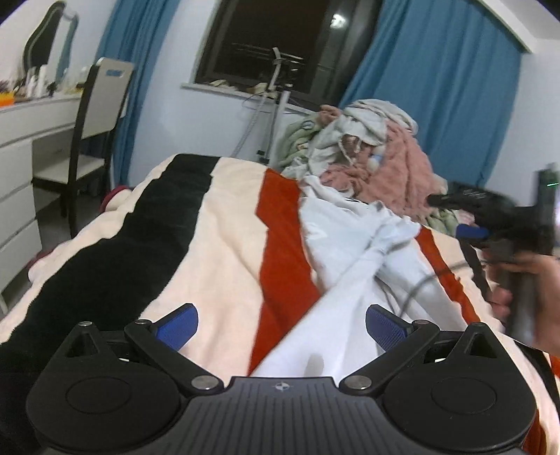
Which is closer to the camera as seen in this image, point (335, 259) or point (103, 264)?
point (103, 264)

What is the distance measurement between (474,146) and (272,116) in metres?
1.60

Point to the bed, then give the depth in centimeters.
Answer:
(217, 245), 32.2 centimeters

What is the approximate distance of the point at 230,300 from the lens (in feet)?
0.84

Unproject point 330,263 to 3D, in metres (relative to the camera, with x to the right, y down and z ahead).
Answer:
(0.069, 0.025, 0.372)

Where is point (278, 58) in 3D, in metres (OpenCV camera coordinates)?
(-0.017, -0.974, 1.107)

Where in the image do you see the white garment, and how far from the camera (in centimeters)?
[350, 252], 42.5 centimeters

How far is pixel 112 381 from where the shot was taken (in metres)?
0.05

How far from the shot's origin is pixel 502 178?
4.950 ft

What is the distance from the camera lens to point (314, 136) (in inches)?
52.10

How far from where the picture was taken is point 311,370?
206mm

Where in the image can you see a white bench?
(39, 116)

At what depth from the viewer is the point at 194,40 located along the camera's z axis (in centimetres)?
122.9

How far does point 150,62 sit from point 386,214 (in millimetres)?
1660

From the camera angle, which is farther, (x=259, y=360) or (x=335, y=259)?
(x=335, y=259)

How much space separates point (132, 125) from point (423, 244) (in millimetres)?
1759

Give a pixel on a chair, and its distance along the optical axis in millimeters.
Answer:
(95, 116), 809 millimeters

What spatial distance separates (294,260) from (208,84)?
1587mm

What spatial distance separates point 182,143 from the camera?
5.076 ft

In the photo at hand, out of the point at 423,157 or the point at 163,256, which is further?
the point at 423,157

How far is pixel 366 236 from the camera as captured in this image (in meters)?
0.51
